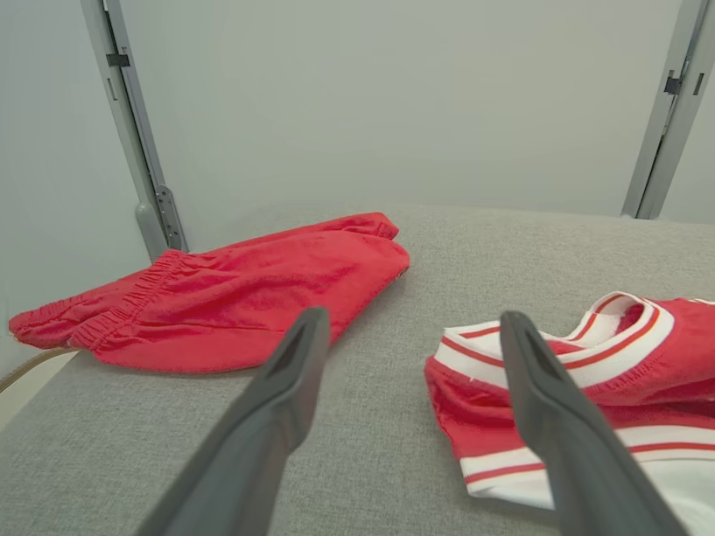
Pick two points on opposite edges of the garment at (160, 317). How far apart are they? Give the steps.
Physical size ≈ 28.6 cm
Endpoints: (26, 343), (403, 271)
Apparent size = √((403 − 26)² + (343 − 271)²) = 384 px
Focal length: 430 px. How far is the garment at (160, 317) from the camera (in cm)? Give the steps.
Depth = focal length × physical size / apparent size = 430 × 28.6 / 384 = 32.0 cm
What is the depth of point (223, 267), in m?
0.333
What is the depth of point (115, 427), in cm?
24.0
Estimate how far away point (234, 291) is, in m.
0.291
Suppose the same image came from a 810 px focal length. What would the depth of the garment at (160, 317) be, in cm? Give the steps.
Depth = focal length × physical size / apparent size = 810 × 28.6 / 384 = 60.3 cm
